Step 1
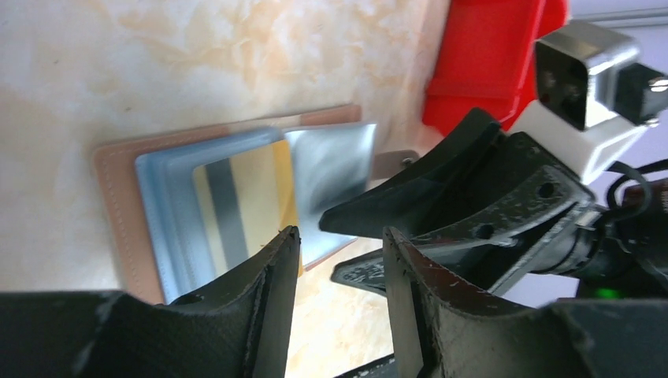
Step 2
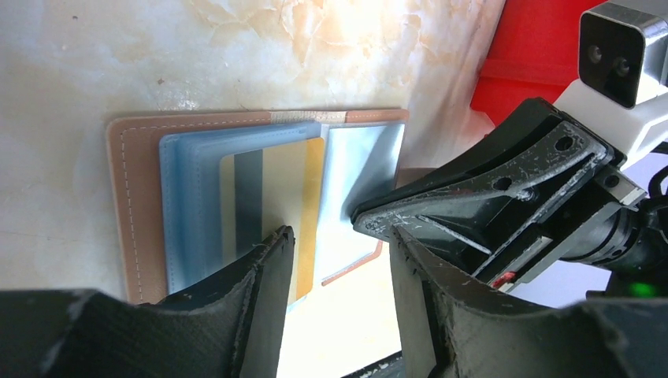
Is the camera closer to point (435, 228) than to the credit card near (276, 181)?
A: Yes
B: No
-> B
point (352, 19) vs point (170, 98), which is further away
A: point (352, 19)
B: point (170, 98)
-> A
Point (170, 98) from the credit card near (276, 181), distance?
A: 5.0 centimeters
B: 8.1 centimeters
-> A
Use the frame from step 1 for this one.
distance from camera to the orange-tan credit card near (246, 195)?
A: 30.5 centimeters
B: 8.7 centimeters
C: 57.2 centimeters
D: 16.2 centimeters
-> D
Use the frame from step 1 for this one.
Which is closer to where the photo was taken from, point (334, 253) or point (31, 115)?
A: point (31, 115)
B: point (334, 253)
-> A
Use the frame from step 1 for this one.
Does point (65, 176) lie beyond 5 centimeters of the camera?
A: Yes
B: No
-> A
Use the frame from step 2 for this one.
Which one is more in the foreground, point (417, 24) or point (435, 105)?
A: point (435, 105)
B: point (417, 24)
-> B
